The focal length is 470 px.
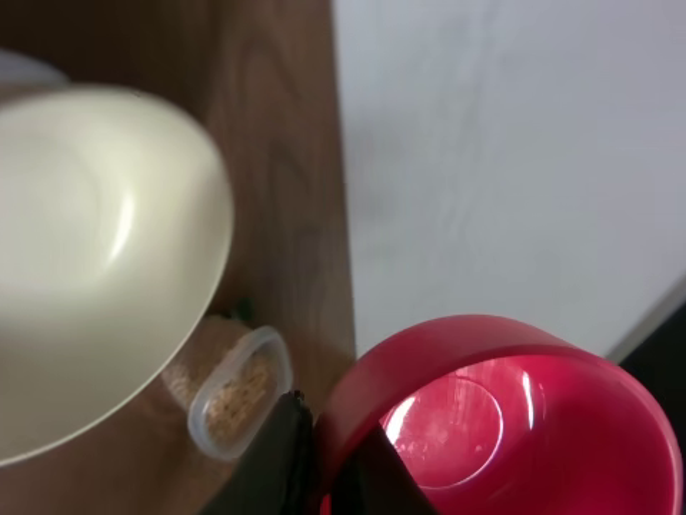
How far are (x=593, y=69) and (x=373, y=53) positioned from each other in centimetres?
18.4

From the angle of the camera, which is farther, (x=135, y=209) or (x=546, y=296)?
(x=546, y=296)

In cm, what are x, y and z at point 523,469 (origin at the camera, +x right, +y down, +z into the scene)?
(4.5, 5.3, 11.7)

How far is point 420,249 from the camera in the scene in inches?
23.60

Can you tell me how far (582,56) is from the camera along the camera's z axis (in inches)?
12.85

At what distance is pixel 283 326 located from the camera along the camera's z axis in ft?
2.073

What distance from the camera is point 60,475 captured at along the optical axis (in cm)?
37.9

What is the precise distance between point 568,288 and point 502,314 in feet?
0.368

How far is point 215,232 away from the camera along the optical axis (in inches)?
9.88

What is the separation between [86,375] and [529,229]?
40.5 cm

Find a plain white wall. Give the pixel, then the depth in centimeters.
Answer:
(552,170), 40.6 centimeters

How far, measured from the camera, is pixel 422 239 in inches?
22.92

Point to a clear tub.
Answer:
[280, 356]

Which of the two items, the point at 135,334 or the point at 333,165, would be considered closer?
the point at 135,334

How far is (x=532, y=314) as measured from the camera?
0.563 m

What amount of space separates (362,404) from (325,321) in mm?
688

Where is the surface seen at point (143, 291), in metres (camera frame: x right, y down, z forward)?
(-0.116, 0.020, 0.266)

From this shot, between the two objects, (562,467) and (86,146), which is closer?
(562,467)

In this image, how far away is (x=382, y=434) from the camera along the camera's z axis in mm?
76
